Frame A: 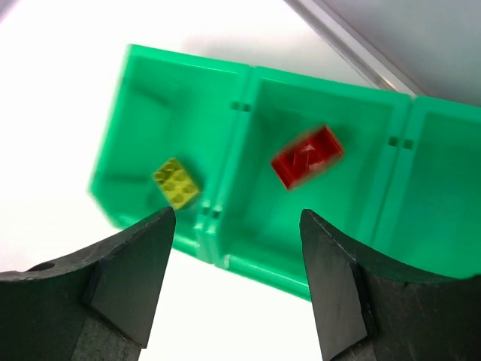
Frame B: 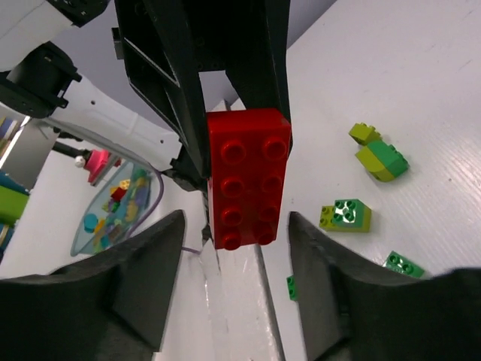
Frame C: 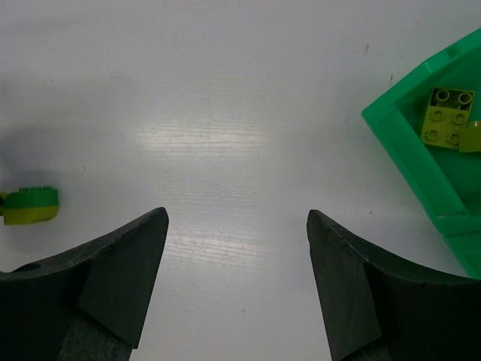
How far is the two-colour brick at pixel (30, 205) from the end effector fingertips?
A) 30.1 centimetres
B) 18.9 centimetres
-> A)
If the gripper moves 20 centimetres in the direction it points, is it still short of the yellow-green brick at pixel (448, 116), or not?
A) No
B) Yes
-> A)
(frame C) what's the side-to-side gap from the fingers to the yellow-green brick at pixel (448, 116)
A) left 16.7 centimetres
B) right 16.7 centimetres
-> B)
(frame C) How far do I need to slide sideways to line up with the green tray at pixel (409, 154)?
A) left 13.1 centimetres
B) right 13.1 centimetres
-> B)
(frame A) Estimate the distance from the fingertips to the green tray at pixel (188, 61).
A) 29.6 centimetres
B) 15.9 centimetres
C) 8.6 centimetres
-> B)
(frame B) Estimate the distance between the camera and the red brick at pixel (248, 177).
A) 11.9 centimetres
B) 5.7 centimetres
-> A)
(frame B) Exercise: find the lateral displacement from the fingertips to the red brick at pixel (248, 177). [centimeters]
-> Right 0.6 centimetres.
